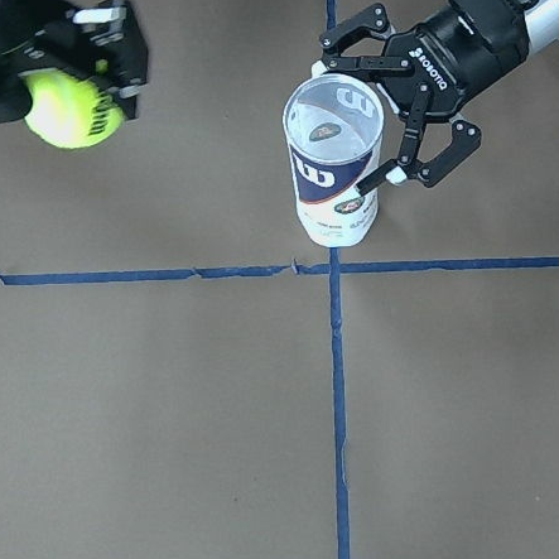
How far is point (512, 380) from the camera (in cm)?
80.0
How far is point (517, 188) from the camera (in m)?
0.879
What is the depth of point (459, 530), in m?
0.746
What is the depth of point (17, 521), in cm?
73.2
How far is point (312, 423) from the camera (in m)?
0.777
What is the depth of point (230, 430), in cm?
76.9
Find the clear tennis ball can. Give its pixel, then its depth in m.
(335, 123), 0.756 m
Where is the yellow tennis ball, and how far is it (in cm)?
(67, 111), 56.9 cm
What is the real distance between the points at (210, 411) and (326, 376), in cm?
10.7
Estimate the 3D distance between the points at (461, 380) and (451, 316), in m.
0.062
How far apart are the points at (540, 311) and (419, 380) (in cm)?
13.3
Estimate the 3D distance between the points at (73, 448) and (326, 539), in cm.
23.3
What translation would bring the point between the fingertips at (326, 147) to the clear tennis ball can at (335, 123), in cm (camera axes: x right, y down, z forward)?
0.3, -2.2, 6.4
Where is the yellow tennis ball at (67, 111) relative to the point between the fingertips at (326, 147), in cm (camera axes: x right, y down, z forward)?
-15.9, -2.1, -12.2
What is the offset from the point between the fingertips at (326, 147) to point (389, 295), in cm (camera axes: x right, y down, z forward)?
4.9, 13.8, 13.0
